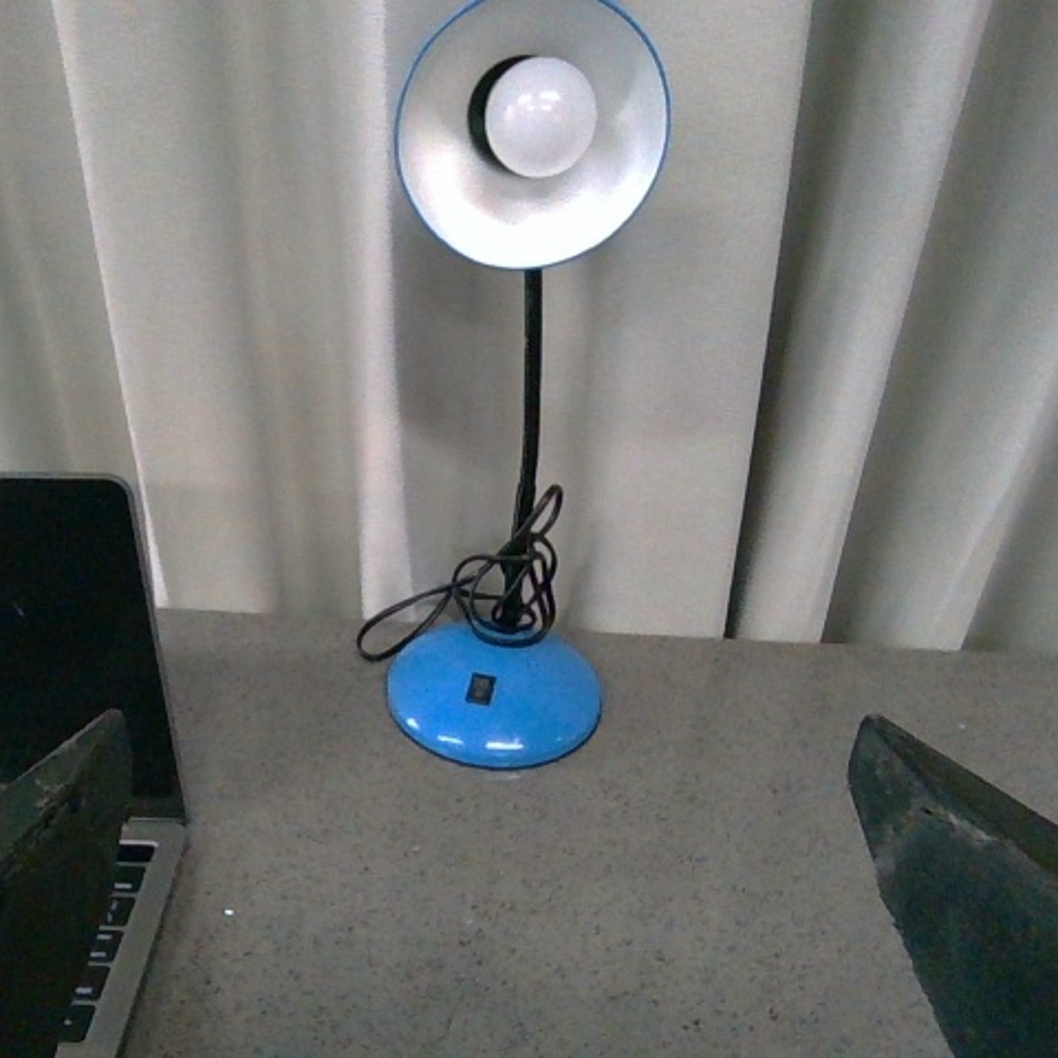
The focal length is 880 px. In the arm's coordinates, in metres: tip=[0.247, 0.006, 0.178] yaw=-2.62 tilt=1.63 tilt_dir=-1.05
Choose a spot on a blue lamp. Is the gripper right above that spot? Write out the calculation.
Blue lamp: pixel (494, 699)
Going straight down, the gripper lands: below the picture
Gap right in the picture ≈ 0.041 m
Gap up in the picture ≈ 0.356 m
Picture right, in the arm's axes = (cos(yaw), sin(yaw)) = (cos(-2.62), sin(-2.62)) = (-0.867, -0.498)
Picture up, in the arm's axes = (-sin(yaw), cos(yaw)) = (0.498, -0.867)
Move = gap right × picture right + gap up × picture up = 0.041 × (-0.867, -0.498) + 0.356 × (0.498, -0.867) = (0.142, -0.329) m
Goal = tip + move = (0.247, 0.006) + (0.142, -0.329) = (0.389, -0.323) m
Distance to move = √(0.142² + (-0.329)²) = 0.358 m
Lined up (within 0.02 m)? 0.358 ≥ 0.02, so no
